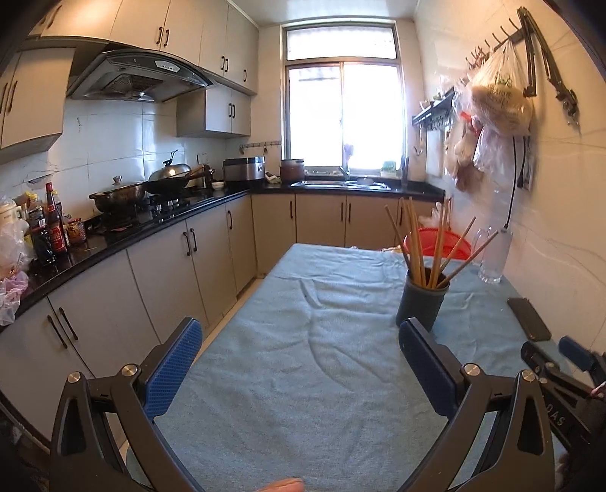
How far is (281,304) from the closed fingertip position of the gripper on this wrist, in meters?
0.336

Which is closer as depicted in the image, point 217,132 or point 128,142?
point 128,142

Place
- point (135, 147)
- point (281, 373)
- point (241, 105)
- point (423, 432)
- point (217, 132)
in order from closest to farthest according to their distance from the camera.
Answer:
point (423, 432)
point (281, 373)
point (135, 147)
point (217, 132)
point (241, 105)

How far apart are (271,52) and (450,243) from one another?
230.7 cm

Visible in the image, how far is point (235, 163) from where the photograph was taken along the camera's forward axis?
1.637 meters

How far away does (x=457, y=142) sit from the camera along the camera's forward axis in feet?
3.041

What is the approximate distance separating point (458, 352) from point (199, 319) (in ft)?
4.179

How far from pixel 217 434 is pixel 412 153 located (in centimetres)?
215.4

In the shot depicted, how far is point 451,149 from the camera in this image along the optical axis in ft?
3.341

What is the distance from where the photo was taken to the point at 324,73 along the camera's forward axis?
177.0 centimetres

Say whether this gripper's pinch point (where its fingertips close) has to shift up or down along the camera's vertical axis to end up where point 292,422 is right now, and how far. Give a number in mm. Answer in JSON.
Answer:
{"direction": "down", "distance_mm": 168}

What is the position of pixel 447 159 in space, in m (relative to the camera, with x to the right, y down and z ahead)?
(0.850, -0.538, 1.076)

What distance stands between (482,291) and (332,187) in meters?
1.267

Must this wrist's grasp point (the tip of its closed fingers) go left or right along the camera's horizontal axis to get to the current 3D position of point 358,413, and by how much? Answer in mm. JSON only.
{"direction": "right", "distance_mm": 72}

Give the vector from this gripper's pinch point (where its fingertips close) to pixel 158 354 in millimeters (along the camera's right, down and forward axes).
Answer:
(-56, 6, -57)

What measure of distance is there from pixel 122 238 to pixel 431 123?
2.033 meters

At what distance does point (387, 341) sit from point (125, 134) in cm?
165.4

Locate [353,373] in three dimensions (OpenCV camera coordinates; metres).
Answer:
(0.075, 0.174, 0.297)

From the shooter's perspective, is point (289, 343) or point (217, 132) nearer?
point (289, 343)

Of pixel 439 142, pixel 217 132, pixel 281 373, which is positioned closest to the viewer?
pixel 281 373

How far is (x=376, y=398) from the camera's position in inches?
9.93

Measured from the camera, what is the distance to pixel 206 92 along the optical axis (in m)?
1.284

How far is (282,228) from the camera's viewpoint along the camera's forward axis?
176.6 cm

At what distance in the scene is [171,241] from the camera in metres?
0.965

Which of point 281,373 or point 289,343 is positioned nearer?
point 281,373

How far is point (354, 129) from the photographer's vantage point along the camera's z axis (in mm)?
1911

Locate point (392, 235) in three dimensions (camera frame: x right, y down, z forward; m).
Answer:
(0.649, -0.116, 1.564)
